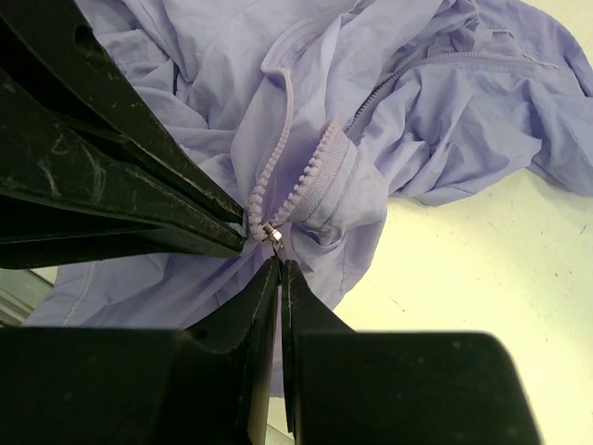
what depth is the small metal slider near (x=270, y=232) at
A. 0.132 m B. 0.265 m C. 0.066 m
A
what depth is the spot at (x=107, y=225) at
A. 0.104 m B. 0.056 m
A
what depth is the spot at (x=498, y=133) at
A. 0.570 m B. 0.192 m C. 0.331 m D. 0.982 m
C
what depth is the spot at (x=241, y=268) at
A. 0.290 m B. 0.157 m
A
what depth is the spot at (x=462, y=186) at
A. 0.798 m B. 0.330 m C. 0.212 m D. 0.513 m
B
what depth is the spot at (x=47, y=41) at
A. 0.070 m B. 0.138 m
A
